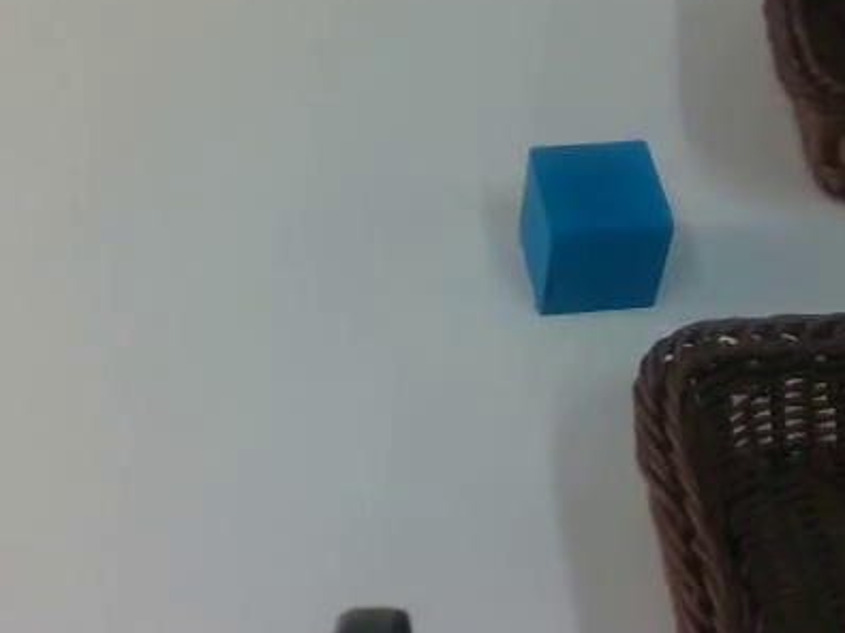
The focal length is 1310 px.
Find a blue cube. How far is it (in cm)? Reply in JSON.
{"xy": [593, 223], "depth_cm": 50.3}
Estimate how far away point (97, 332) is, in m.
0.517
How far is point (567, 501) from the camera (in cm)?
47.7
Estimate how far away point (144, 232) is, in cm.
55.3
